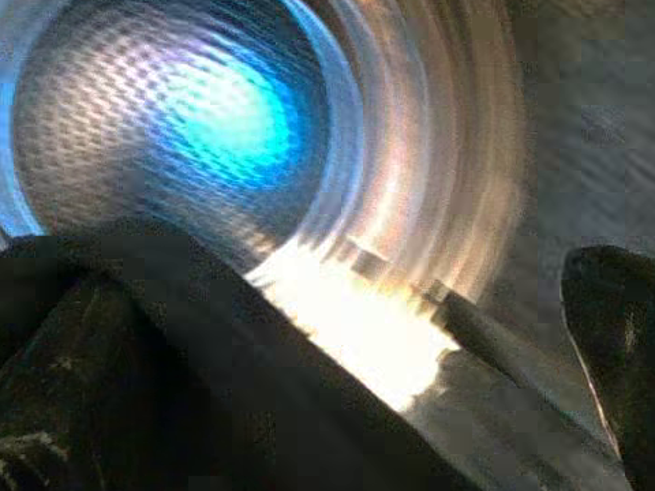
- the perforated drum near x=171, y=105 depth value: 501 millimeters
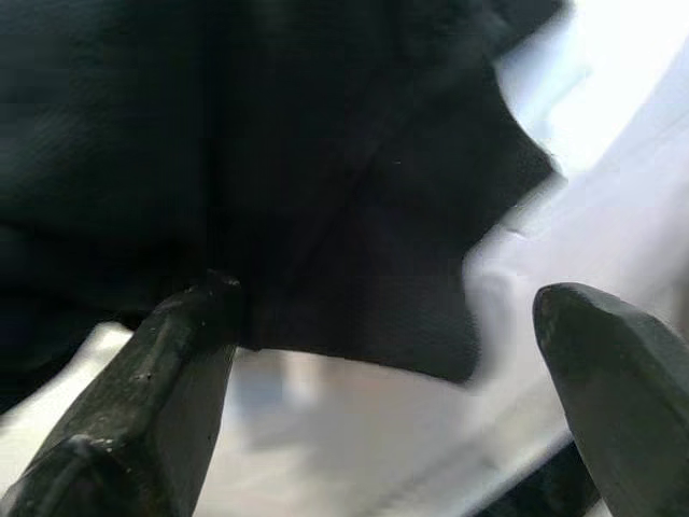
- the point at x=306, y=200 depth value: 101 millimeters
